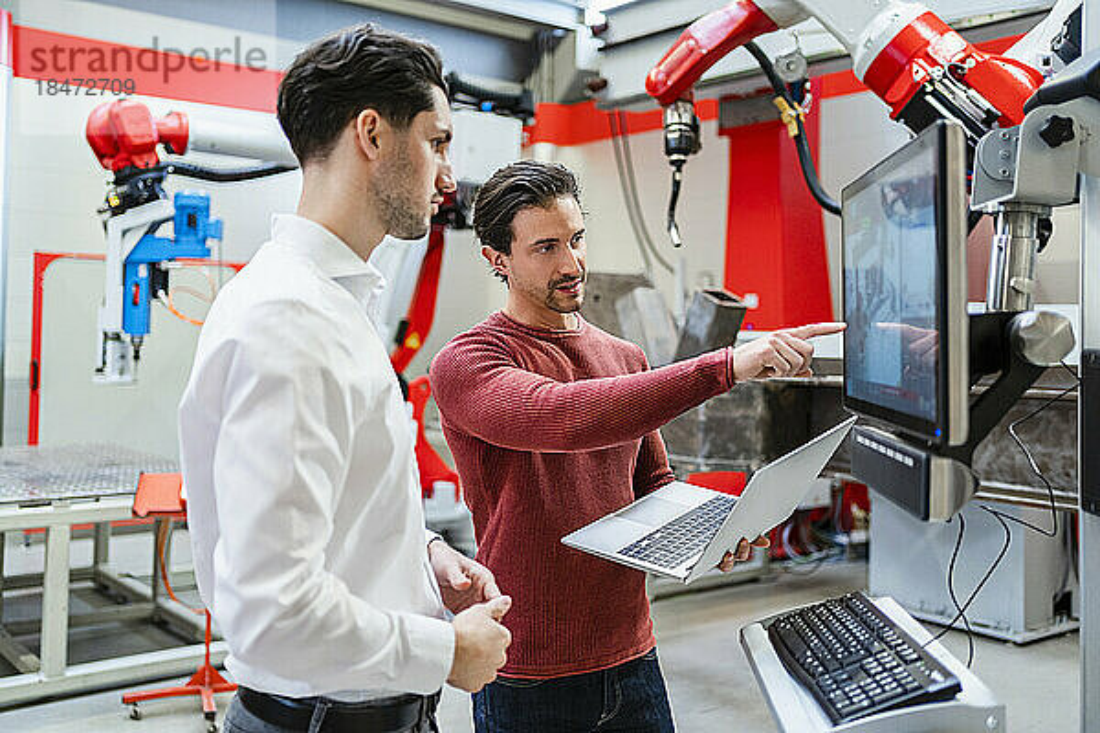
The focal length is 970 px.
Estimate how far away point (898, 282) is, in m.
1.062
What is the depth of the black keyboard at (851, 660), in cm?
115.2
